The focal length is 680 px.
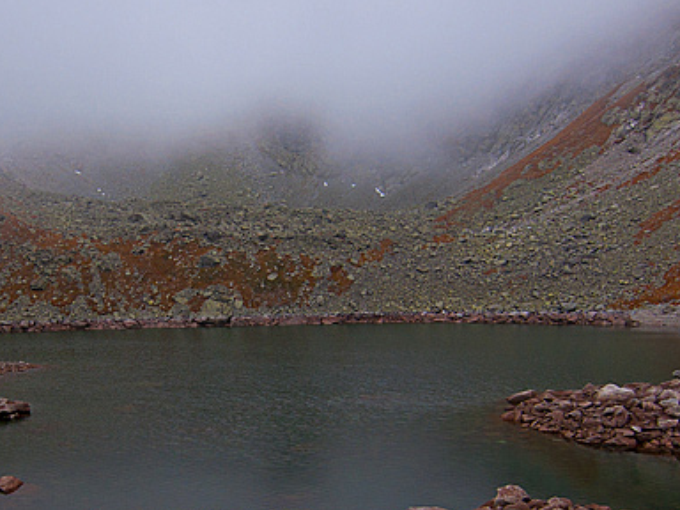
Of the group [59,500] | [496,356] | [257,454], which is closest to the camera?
[59,500]

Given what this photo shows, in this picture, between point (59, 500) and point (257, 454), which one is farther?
point (257, 454)

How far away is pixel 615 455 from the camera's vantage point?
77.7 ft

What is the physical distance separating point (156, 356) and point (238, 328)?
25788 mm

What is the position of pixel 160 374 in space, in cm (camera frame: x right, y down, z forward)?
(-1112, 739, 3966)

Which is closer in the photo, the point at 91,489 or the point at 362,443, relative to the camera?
the point at 91,489

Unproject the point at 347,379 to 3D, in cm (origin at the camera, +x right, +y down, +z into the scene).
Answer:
(26, 731, 3840)

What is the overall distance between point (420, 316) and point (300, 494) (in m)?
64.9

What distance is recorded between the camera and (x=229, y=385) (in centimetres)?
3622

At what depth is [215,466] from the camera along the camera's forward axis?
2101 cm

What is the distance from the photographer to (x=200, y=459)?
21.7 metres

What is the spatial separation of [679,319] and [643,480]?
197 feet

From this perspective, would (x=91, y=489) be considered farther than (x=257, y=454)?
No

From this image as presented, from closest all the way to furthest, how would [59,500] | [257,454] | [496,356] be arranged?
[59,500] → [257,454] → [496,356]

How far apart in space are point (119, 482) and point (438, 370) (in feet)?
85.3

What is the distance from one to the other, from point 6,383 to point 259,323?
145 ft

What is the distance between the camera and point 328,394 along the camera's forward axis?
33902 millimetres

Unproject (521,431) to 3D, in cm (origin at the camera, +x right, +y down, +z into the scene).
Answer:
(678, 699, 2673)

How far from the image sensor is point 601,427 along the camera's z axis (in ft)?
85.2

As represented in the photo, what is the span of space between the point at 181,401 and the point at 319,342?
27923 mm

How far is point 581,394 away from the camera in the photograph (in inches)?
1187

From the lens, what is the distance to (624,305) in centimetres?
8448

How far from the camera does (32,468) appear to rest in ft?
65.8
